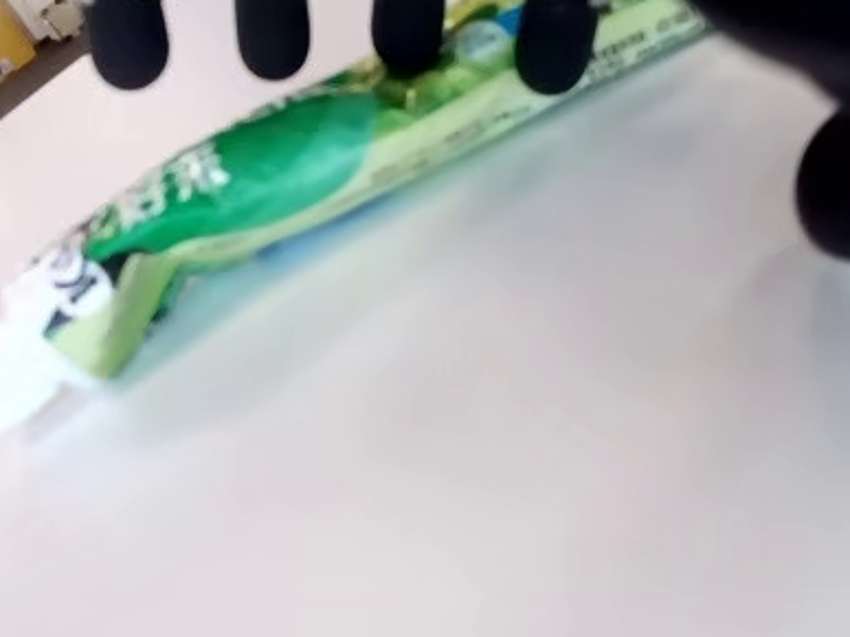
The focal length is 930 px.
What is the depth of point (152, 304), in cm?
15.0
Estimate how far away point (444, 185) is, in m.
0.155
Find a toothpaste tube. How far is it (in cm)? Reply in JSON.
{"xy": [352, 139], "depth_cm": 14.1}
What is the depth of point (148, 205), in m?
0.140
